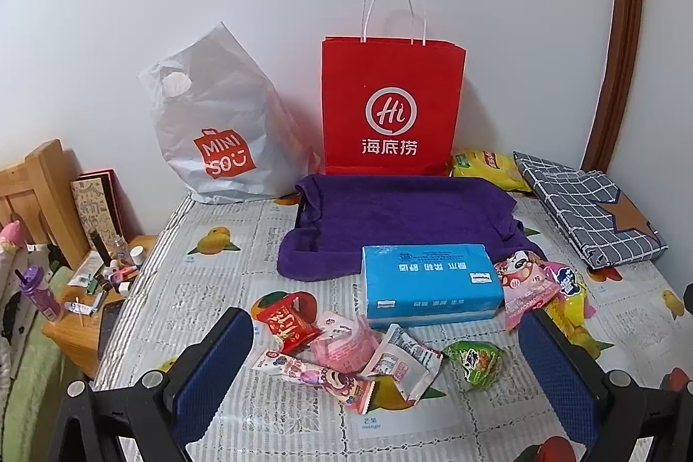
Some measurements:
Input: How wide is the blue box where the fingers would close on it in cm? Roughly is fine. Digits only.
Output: 9
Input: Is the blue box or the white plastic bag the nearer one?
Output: blue box
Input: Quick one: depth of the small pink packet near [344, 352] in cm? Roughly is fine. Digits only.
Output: 29
